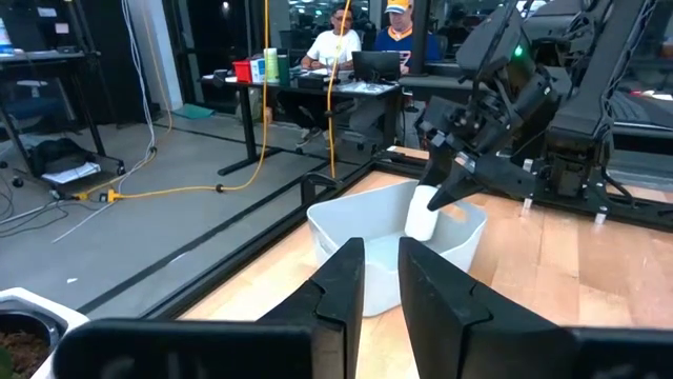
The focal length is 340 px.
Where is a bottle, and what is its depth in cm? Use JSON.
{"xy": [422, 217], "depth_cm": 45.5}
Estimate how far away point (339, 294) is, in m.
0.067
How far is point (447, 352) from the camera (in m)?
0.065
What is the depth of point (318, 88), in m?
2.131
